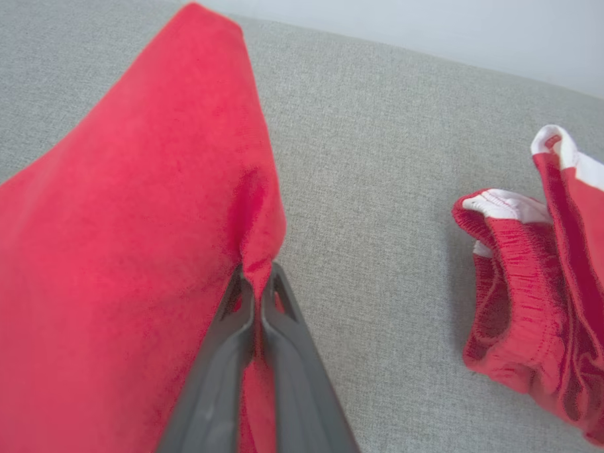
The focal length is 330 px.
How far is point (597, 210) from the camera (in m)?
0.152
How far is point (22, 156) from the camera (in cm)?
21.2
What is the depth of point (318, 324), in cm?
18.6
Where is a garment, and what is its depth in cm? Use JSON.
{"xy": [583, 332], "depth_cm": 13.4}
